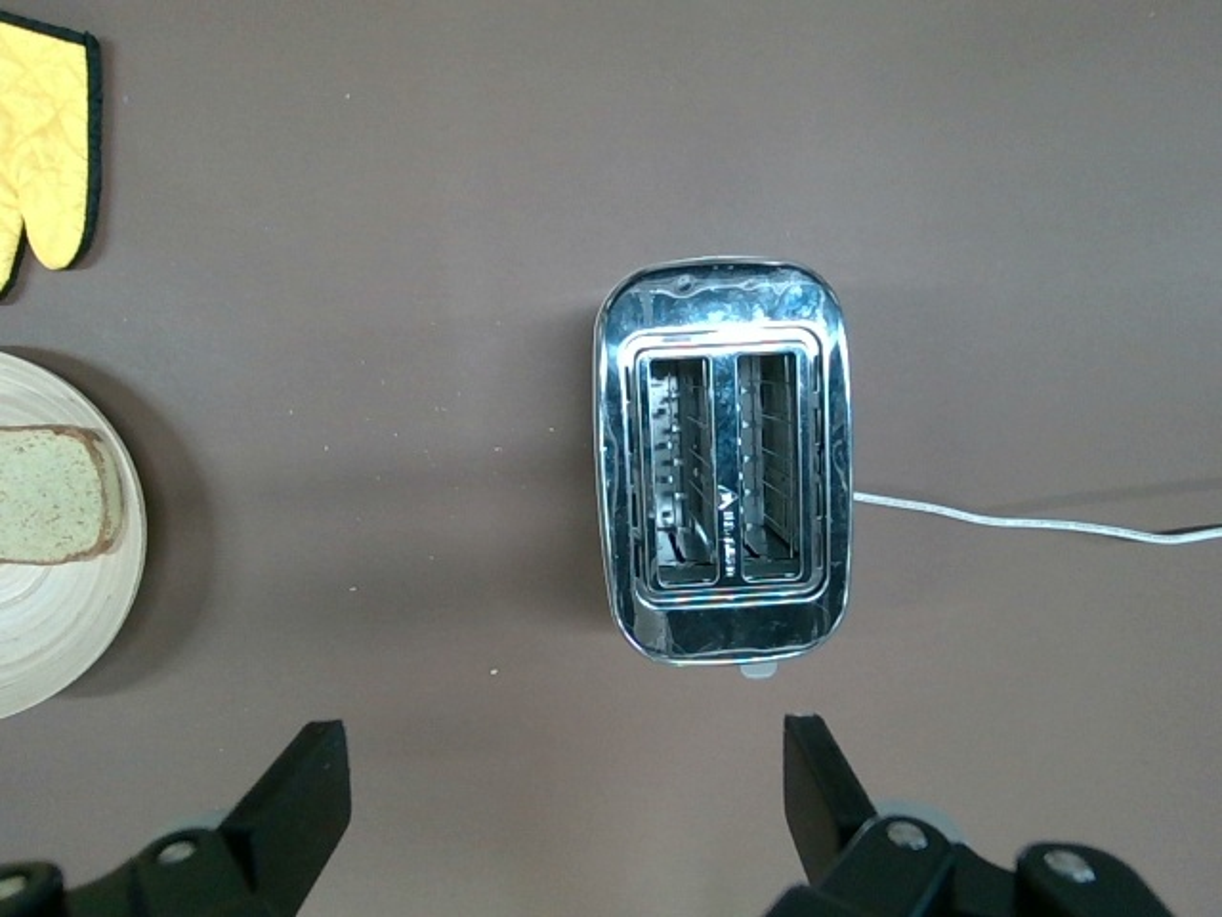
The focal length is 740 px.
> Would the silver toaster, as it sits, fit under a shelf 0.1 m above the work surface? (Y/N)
N
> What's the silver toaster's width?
Approximately 0.15 m
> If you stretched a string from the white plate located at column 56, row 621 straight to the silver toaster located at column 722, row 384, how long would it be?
Approximately 0.59 m
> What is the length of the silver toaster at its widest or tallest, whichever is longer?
Approximately 0.25 m
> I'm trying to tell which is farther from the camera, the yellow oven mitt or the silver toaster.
The yellow oven mitt
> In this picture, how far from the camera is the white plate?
Approximately 0.61 m
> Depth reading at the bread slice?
Approximately 0.59 m
